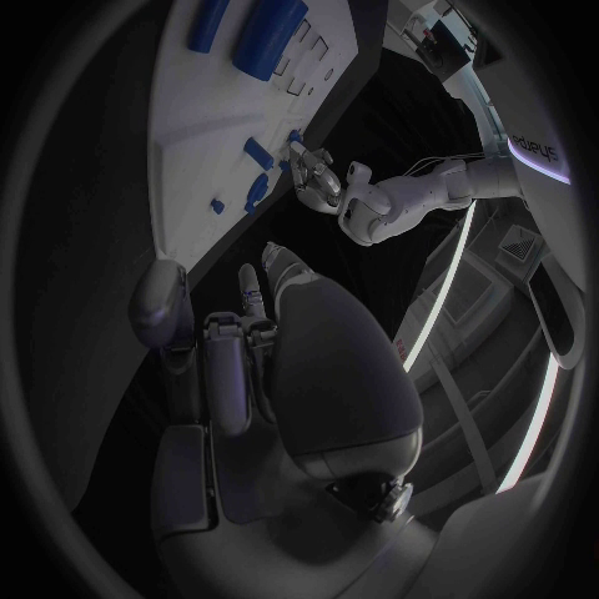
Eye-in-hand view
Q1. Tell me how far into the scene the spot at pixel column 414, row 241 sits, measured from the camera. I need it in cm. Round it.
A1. 94 cm.

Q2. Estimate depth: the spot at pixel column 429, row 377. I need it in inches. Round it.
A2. 67 in.

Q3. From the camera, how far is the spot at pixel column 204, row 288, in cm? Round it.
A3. 41 cm.

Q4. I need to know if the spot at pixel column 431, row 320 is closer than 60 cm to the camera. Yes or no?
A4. No.

